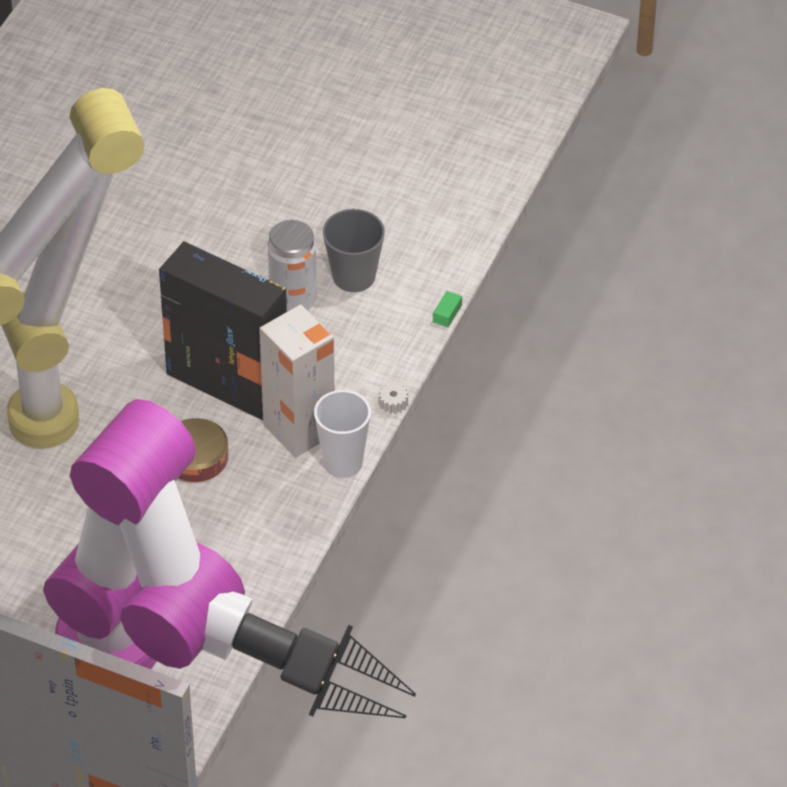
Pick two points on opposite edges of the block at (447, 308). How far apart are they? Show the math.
Real span ≈ 4.7 cm
Edges: (438, 323), (456, 294)
Apparent span = √((456 - 438)² + (323 - 294)²) = 34 px
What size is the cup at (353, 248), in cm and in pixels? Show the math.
Real span ≈ 11.1 cm
Edges: (353, 208), (353, 292)
Apparent span = 292 - 208 = 84 px
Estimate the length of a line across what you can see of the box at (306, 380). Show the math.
Real span ≈ 9.3 cm
Edges: (262, 382), (334, 379)
Apparent span = √((334 - 262)² + (382 - 379)²) = 72 px
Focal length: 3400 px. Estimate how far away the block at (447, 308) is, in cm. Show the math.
Distance = focal length · real span / apparent span = 3400 · 4.7 / 34 = 470.0 cm
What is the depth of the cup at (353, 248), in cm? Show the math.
Distance = focal length · real span / apparent span = 3400 · 11.1 / 84 = 449.3 cm
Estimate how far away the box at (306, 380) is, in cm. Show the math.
Distance = focal length · real span / apparent span = 3400 · 9.3 / 72 = 439.2 cm
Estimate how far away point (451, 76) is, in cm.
481.5
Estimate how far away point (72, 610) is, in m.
4.053
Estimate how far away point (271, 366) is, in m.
4.286
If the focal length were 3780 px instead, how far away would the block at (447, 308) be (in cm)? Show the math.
Distance = focal length · real span / apparent span = 3780 · 4.7 / 34 = 522.5 cm
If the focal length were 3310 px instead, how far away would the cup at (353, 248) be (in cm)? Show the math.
Distance = focal length · real span / apparent span = 3310 · 11.1 / 84 = 437.4 cm
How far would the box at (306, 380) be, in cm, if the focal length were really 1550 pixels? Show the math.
Distance = focal length · real span / apparent span = 1550 · 9.3 / 72 = 200.2 cm
